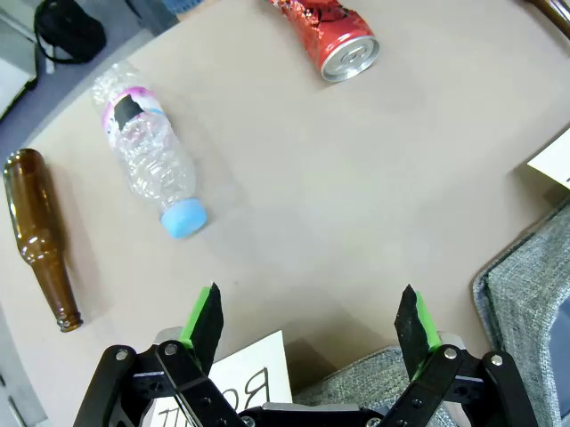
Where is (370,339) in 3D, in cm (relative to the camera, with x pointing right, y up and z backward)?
(6.4, -9.1, -22.6)

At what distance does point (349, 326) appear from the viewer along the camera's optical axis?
230 mm

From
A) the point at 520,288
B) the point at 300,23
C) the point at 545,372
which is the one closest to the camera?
the point at 545,372

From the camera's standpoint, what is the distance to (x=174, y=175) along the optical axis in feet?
0.74

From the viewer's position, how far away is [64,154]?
290 millimetres

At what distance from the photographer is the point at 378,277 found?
23.0 centimetres

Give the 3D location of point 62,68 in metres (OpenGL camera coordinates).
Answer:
(-1.421, 0.961, -1.558)

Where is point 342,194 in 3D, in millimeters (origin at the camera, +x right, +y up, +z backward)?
(43, 18, -239)

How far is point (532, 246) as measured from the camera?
0.18 metres

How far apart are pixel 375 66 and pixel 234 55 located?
0.12 meters

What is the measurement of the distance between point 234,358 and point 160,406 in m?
0.08

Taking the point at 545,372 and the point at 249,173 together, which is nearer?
the point at 545,372

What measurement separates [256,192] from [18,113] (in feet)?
7.76

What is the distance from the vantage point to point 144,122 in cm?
21.5

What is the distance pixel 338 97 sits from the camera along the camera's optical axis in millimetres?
246

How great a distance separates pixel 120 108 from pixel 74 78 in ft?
6.22

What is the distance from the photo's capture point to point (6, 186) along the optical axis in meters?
0.25

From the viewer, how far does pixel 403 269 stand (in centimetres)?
22.7

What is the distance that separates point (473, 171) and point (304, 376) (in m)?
0.21

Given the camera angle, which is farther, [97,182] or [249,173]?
[97,182]

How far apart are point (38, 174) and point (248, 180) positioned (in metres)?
0.23

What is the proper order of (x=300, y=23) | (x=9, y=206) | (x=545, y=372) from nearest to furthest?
(x=545, y=372)
(x=300, y=23)
(x=9, y=206)

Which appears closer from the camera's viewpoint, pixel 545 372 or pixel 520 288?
pixel 545 372
